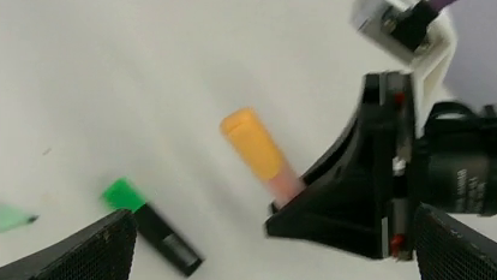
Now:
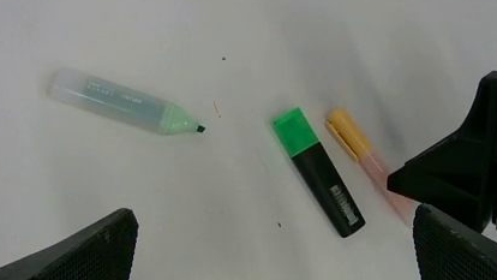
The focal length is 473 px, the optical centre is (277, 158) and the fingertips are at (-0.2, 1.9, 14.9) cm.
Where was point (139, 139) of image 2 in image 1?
out of view
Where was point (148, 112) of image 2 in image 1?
out of view
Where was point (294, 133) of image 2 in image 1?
[123, 200]
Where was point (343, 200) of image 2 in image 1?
[179, 246]
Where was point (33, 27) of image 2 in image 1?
out of view
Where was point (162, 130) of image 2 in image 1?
out of view
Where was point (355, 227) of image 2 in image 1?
[195, 266]
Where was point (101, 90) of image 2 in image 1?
out of view
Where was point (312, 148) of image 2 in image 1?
[142, 208]
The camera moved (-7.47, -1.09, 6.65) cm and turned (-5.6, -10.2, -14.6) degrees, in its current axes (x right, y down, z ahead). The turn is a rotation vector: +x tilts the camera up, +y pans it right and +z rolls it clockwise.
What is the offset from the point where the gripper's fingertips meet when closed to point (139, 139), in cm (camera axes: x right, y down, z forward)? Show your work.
In image 1: out of view, so can't triangulate
Depth ≈ 32.8 cm
Right of the camera = (x − centre x) × depth ÷ focal length = (139 − 277) × 32.8 ÷ 473 = -9.6 cm
Down from the camera = (y − centre y) × depth ÷ focal length = (139 − 158) × 32.8 ÷ 473 = -1.3 cm
From the fingertips = (right, down, depth) − fingertips = (-9.6, -1.3, 32.8) − (-0.2, 1.9, 14.9) = (-9.4, -3.2, 17.9) cm
Between the fingers? no
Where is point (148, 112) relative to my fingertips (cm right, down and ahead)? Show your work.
In image 1: out of view, so can't triangulate
Depth ≈ 32.5 cm
Right of the camera = (x − centre x) × depth ÷ focal length = (148 − 277) × 32.5 ÷ 473 = -8.9 cm
Down from the camera = (y − centre y) × depth ÷ focal length = (112 − 158) × 32.5 ÷ 473 = -3.2 cm
From the fingertips = (right, down, depth) − fingertips = (-8.9, -3.2, 32.5) − (-0.2, 1.9, 14.9) = (-8.7, -5.1, 17.6) cm
Between the fingers? no
